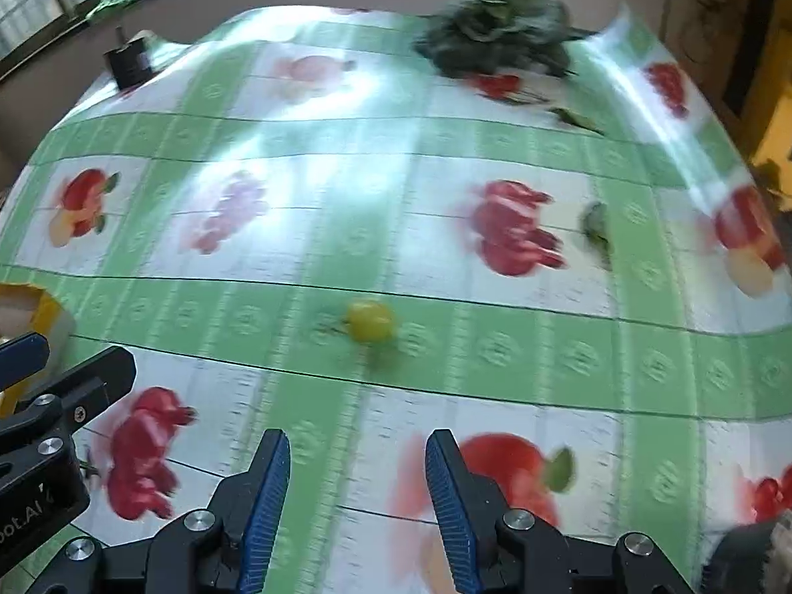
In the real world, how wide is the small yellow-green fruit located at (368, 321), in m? 0.028
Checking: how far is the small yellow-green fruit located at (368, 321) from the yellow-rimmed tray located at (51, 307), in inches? 9.9
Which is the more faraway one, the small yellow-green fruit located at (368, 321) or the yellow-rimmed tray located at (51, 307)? yellow-rimmed tray
